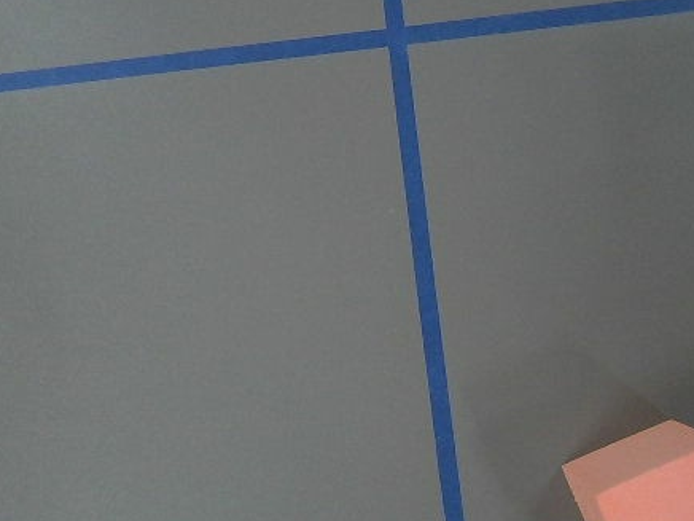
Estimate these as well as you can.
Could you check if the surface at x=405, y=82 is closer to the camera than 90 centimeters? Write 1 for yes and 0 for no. 1
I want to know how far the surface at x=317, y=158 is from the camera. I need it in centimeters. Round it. 40 centimeters
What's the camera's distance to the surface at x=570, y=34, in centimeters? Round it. 39 centimeters
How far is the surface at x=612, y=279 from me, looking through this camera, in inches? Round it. 15 inches
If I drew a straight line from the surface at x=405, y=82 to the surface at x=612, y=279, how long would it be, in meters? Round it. 0.15 meters
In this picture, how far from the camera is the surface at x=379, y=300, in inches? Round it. 15 inches
